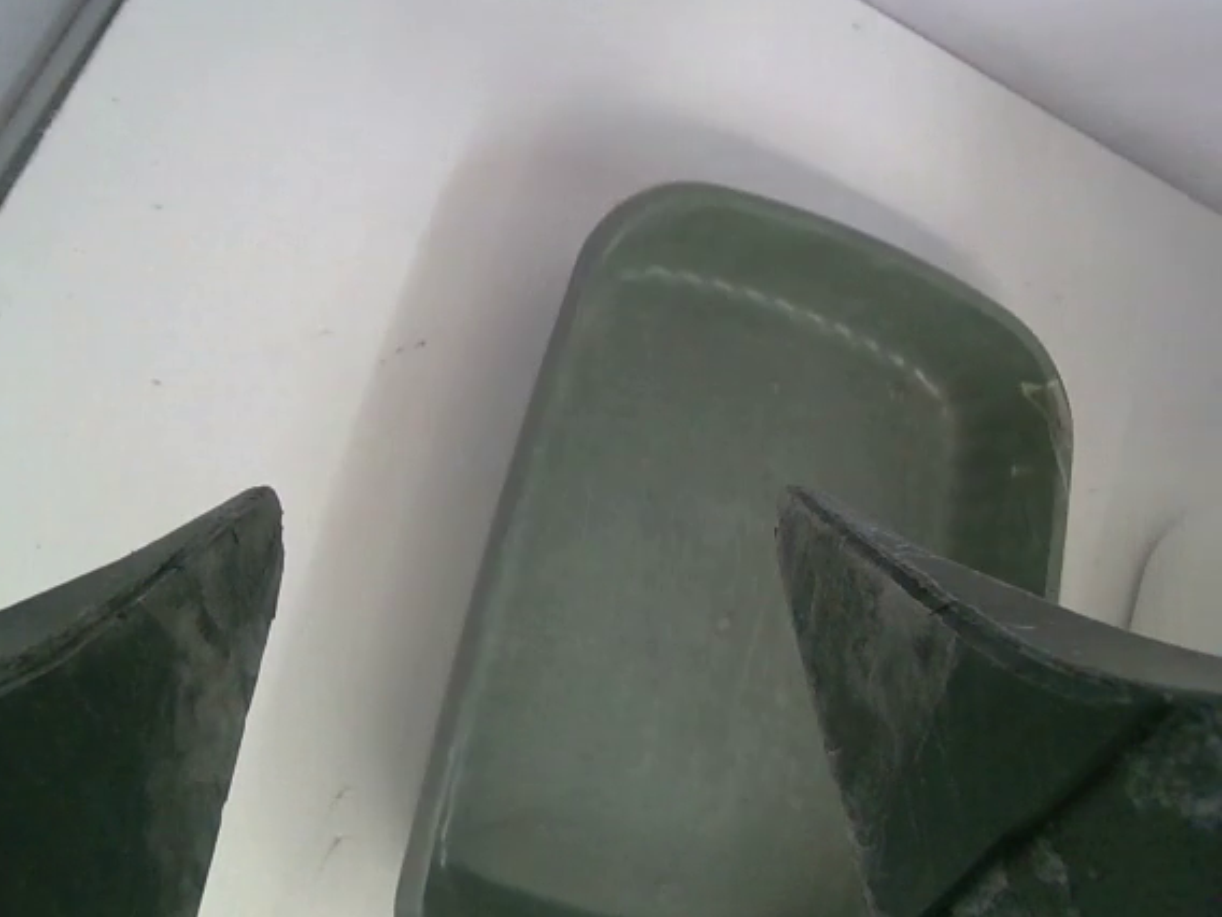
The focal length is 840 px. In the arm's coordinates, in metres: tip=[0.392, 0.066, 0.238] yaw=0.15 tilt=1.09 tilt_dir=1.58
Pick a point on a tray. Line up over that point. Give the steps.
Tray: at (627, 769)
Spot straight below the gripper: (397, 544)
Offset right in the image ≈ 0.103 m
Offset up in the image ≈ -0.099 m
Image right, in the arm's axes = (cos(yaw), sin(yaw)) = (cos(0.15), sin(0.15)) = (0.989, 0.149)
Image up, in the arm's axes = (-sin(yaw), cos(yaw)) = (-0.149, 0.989)
Move = offset right × image right + offset up × image up = 0.103 × (0.989, 0.149) + (-0.099) × (-0.149, 0.989) = (0.117, -0.083) m
Goal = tip + move = (0.392, 0.066) + (0.117, -0.083) = (0.509, -0.017) m
Length of the move = √(0.117² + (-0.083)²) = 0.143 m
Lined up before moving (within 0.02 m)? 0.143 ≥ 0.02, so no
